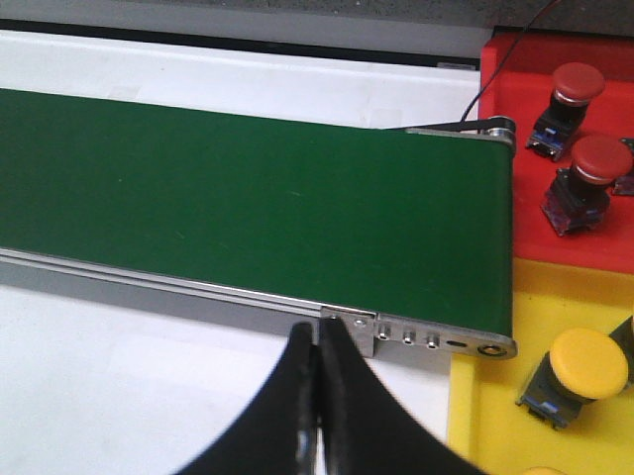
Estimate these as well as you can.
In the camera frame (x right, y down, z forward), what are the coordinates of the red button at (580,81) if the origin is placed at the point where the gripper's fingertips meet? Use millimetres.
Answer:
(198, -141, 255)
